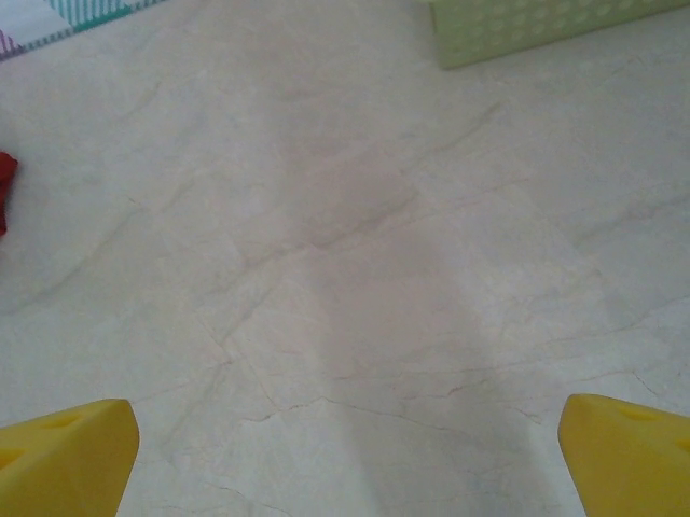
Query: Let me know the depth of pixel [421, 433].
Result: 0.283 meters.
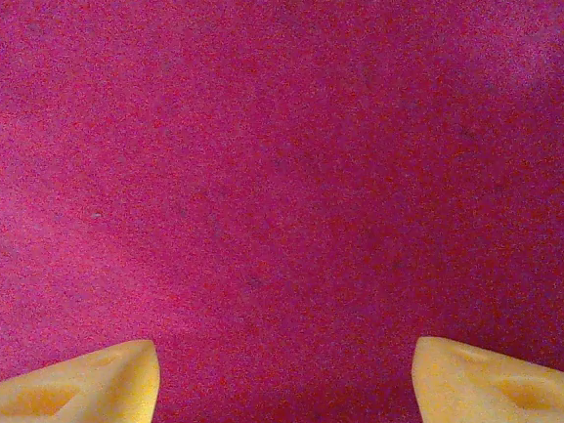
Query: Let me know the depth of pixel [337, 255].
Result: 0.107 meters.
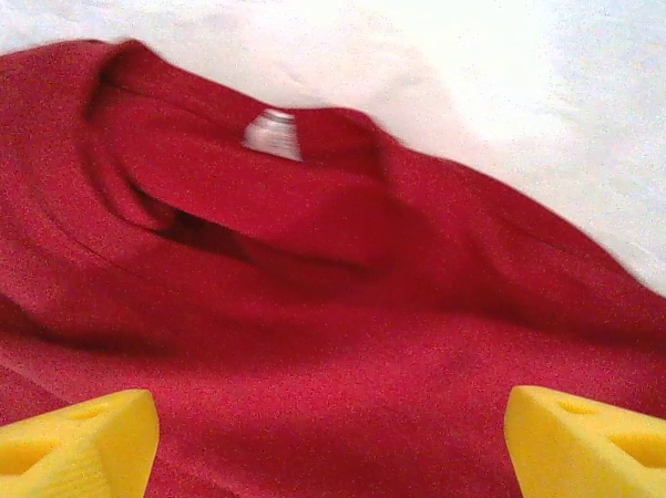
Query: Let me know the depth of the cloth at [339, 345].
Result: 0.201 meters.
